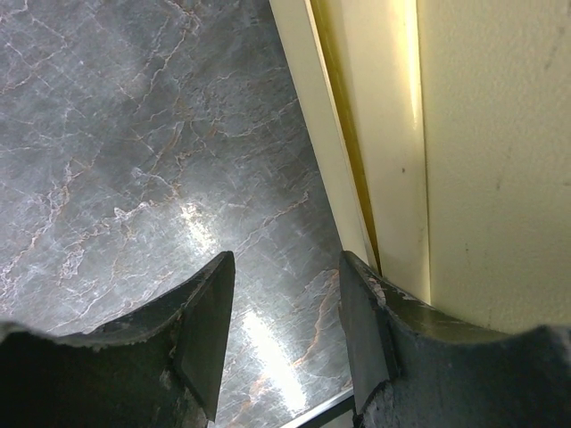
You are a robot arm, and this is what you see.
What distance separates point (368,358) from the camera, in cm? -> Approx. 9.2 cm.
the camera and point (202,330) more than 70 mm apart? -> Yep.
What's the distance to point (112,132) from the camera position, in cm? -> Approx. 17.7 cm.
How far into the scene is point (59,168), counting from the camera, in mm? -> Approx. 175 mm.
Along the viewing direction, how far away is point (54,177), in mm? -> Approx. 176 mm.
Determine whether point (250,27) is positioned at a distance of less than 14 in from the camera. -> Yep.
